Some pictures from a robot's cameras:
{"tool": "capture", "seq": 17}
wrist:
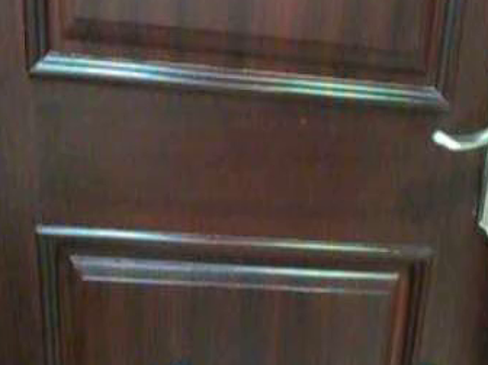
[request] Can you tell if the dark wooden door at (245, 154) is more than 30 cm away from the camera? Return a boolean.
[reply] True
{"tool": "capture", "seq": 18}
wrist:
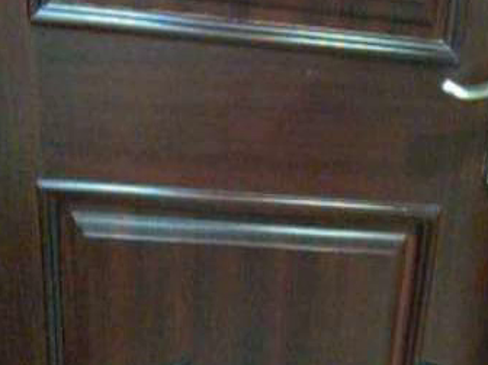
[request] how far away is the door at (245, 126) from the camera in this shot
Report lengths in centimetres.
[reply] Roughly 51.7 cm
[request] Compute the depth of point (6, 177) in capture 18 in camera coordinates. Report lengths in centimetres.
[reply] Roughly 52.7 cm
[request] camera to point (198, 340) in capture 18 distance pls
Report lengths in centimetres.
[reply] Roughly 56.3 cm
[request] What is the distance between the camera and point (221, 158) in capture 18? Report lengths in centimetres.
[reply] Roughly 52.4 cm
